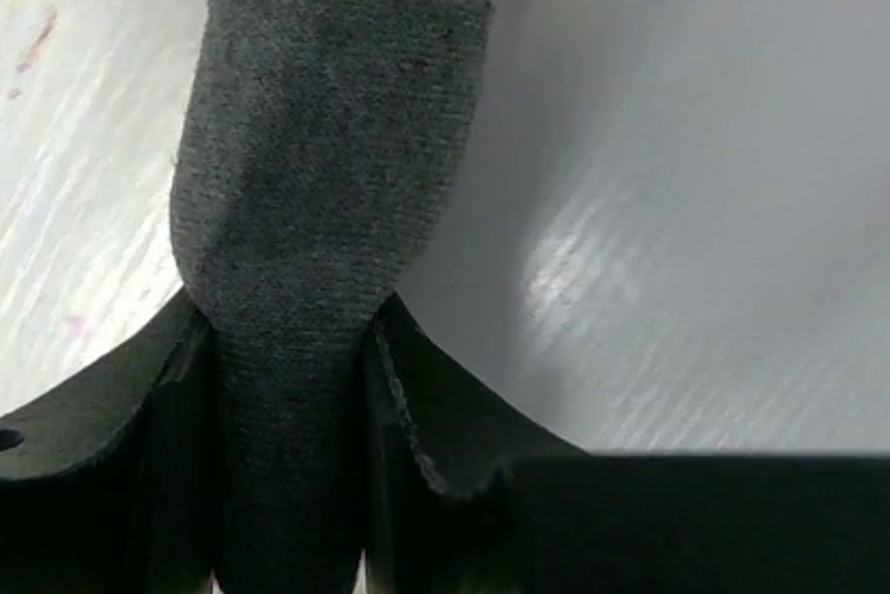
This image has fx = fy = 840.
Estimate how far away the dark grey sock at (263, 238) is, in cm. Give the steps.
True span ~ 3.3 cm
Edges: (172, 220), (403, 267)
Span in the image = sqrt((403 - 172)**2 + (267 - 220)**2) = 236 px
Distance from the camera = focal length * true span / span in the image = 840 * 3.3 / 236 = 11.7 cm
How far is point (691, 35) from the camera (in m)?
0.14
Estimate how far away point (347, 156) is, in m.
0.11
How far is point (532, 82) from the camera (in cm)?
14.4
